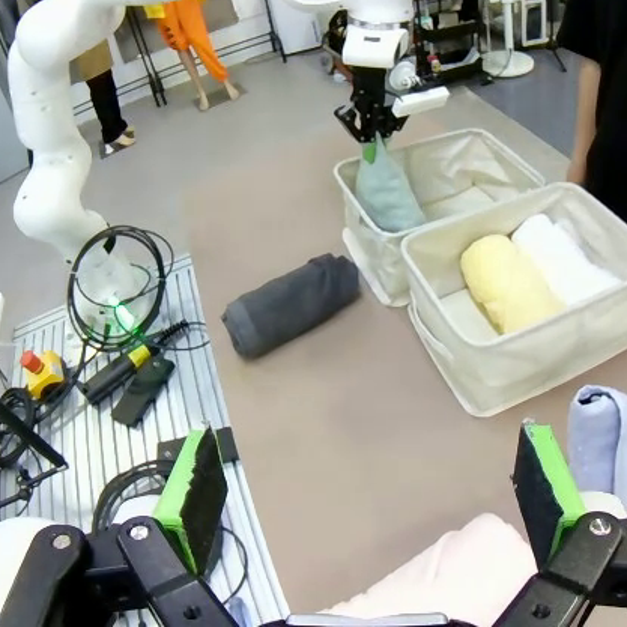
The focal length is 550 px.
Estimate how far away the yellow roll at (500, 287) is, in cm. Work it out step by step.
Physical size ≈ 9.3 cm
Opposite edges: (478, 303), (534, 265)
Size in the image = √((534 − 478)² + (303 − 265)²) = 68 px
Depth = focal length × physical size ÷ size in the image = 550 × 9.3 ÷ 68 = 75.2 cm
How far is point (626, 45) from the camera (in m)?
0.621
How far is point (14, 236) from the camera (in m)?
2.862
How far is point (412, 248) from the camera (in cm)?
72.8
